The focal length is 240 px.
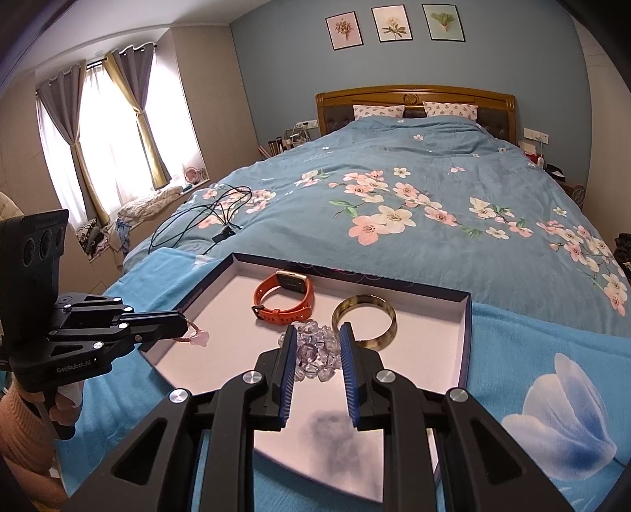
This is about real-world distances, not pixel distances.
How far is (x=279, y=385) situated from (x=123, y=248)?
2.218 meters

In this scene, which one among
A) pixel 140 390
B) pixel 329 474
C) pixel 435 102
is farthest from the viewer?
pixel 435 102

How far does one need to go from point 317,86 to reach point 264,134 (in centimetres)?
92.9

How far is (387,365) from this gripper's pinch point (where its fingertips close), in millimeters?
94

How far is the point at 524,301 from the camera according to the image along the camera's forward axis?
0.280m

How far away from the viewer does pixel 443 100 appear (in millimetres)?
1347

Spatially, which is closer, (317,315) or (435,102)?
(317,315)

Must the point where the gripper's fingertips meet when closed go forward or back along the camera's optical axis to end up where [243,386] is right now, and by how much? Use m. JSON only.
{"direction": "back", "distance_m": 0.056}

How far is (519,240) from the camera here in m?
0.402

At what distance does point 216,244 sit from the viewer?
0.597 meters

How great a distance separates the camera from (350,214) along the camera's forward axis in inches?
19.79

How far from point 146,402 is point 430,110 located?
2.111 meters

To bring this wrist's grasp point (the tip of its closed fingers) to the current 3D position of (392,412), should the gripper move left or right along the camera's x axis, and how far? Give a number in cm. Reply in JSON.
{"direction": "right", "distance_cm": 2.2}

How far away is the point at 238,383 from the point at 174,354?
0.715 feet

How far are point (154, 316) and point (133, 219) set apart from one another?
7.123ft

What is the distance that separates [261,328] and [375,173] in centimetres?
64.0

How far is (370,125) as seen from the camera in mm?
1535

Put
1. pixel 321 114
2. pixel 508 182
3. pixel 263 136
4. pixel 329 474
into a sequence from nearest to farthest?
pixel 329 474 → pixel 508 182 → pixel 321 114 → pixel 263 136

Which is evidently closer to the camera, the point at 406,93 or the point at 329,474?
the point at 329,474

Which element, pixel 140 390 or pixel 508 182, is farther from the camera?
pixel 508 182

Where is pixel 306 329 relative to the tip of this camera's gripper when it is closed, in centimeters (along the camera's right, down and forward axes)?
(-0.7, -0.4, 0.7)

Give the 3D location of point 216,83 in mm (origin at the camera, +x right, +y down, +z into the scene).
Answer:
(-1076, -2037, 1836)

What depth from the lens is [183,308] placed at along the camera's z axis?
0.855 ft

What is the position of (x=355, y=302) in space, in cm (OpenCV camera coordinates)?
(3.9, 3.1, 24.7)

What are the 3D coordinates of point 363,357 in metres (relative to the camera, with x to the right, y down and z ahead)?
(0.019, 0.034, 0.093)

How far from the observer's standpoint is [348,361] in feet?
0.301

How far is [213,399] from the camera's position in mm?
72
